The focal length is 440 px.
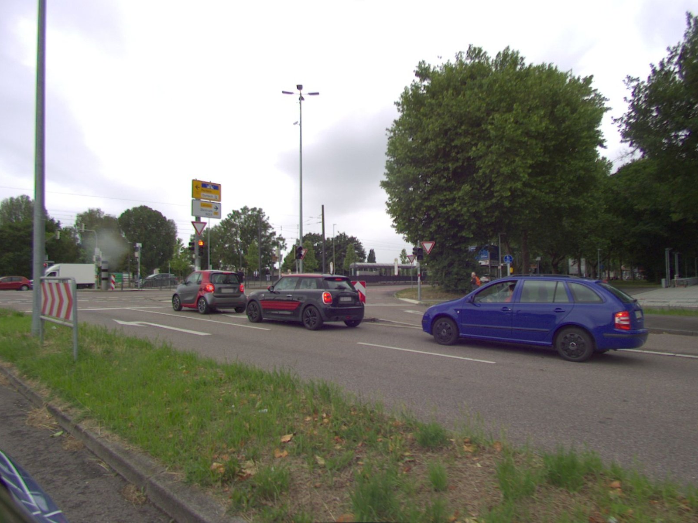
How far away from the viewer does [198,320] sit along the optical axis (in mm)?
12966

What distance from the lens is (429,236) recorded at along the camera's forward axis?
97.1 feet

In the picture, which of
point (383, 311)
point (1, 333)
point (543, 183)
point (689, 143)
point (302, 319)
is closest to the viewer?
point (1, 333)

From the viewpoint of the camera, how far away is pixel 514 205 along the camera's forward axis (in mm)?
26775

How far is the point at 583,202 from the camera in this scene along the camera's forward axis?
115 feet

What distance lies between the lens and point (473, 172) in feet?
94.0

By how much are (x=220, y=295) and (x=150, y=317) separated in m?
2.38

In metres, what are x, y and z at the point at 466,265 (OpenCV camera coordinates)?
(8.27, 0.27, 30.42)

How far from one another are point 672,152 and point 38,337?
56.2 ft

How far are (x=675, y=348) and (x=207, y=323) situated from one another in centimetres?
1118

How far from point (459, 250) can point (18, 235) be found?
75.4 metres

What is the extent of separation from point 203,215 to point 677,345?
20.7 meters

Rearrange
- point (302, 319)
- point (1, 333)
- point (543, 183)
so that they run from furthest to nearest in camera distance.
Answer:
point (543, 183) → point (302, 319) → point (1, 333)

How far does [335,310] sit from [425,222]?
2224 centimetres

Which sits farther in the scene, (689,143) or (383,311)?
(383,311)

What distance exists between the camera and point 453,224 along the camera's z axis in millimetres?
29682

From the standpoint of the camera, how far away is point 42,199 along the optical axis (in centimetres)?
876

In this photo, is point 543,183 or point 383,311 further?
point 543,183

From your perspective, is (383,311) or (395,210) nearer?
(383,311)

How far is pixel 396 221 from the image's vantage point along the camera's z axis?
3321 cm

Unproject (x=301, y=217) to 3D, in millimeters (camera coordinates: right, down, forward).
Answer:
(-3352, -3050, 31094)

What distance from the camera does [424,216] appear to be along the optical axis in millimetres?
30117

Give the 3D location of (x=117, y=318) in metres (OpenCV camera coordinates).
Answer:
(-7.08, 1.70, 13.56)
